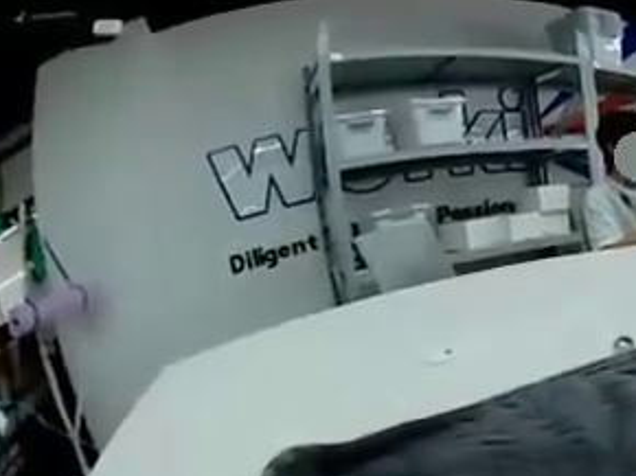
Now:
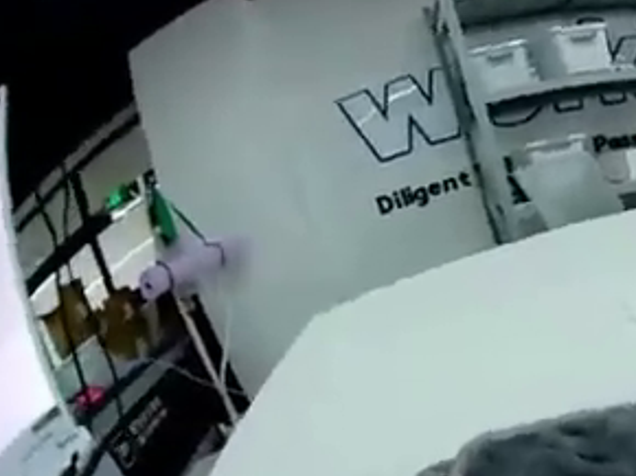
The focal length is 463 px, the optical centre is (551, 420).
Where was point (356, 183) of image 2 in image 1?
[213, 239]
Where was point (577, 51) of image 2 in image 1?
[433, 124]
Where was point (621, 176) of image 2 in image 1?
[459, 246]
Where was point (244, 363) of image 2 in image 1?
[98, 410]
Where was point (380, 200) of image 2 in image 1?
[233, 259]
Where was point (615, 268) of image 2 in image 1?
[425, 326]
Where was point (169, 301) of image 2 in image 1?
[32, 343]
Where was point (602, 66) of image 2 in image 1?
[454, 139]
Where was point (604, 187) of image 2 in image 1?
[440, 256]
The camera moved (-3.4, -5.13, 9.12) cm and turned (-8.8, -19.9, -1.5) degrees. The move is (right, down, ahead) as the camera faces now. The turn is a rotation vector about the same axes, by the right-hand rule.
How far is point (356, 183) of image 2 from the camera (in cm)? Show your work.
In image 1: (213, 239)
Lens distortion: too large to triangulate
Estimated depth ≈ 218.2 cm
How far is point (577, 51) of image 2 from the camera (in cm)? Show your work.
In image 1: (433, 124)
Lens distortion: too large to triangulate
Estimated depth ≈ 165.6 cm
